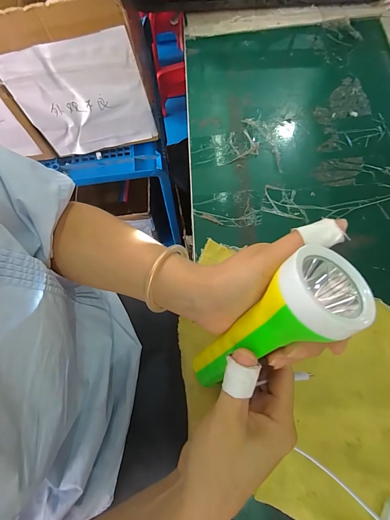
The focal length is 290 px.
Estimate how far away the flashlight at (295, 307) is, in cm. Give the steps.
Edge pixels: (193, 362), (374, 297)
Real size ≈ 13.9 cm
Size in pixels = √((374 - 193)² + (362 - 297)²) = 192 px
Depth = focal length × real size / size in pixels = 290 × 13.9 / 192 = 21.0 cm
